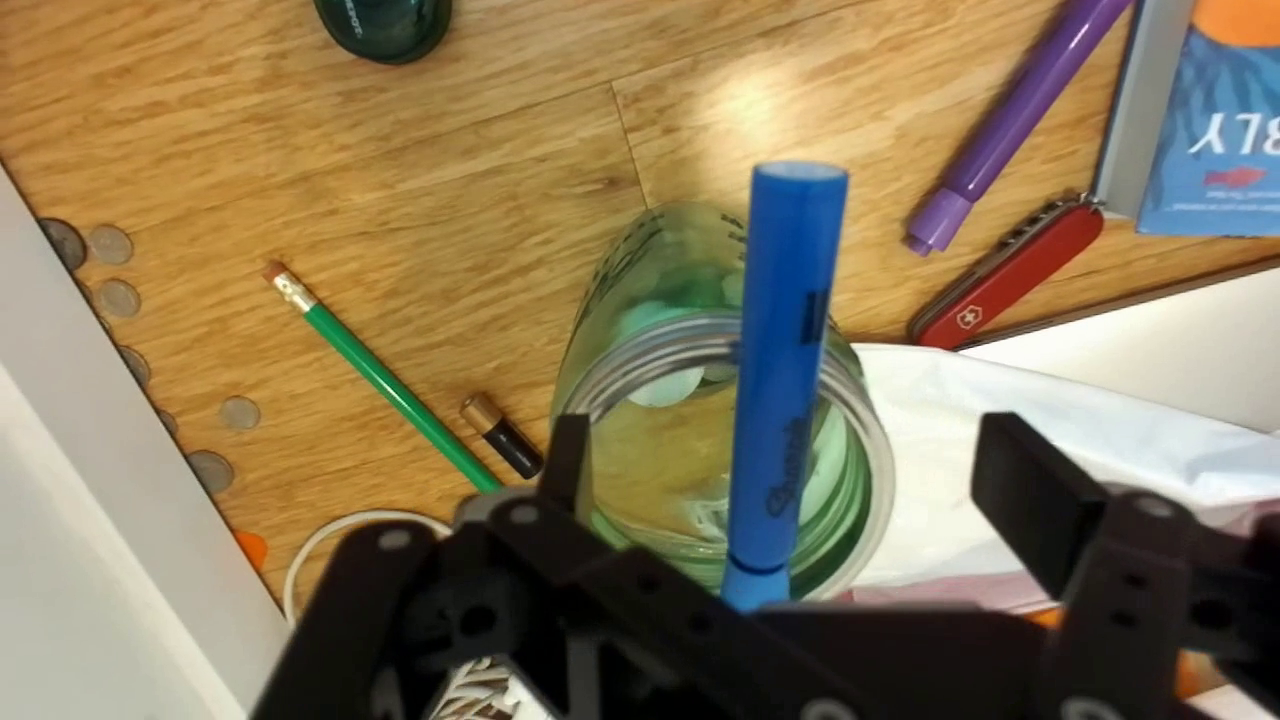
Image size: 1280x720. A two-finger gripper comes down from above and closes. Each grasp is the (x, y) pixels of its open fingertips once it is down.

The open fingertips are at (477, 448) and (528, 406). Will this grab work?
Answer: Yes

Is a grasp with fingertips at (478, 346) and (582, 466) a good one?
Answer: No

